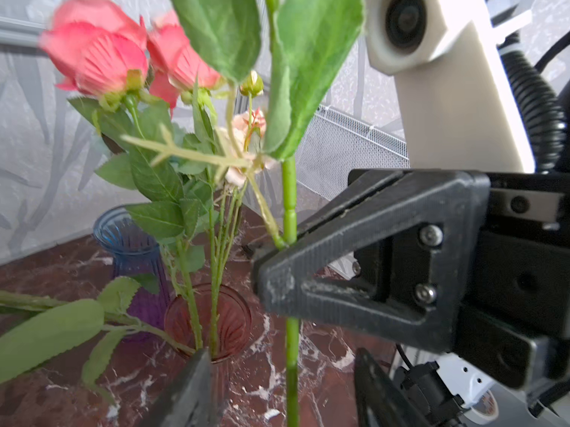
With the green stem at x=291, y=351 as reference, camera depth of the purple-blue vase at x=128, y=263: farther.
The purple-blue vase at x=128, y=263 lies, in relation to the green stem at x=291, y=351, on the left side of it in the image.
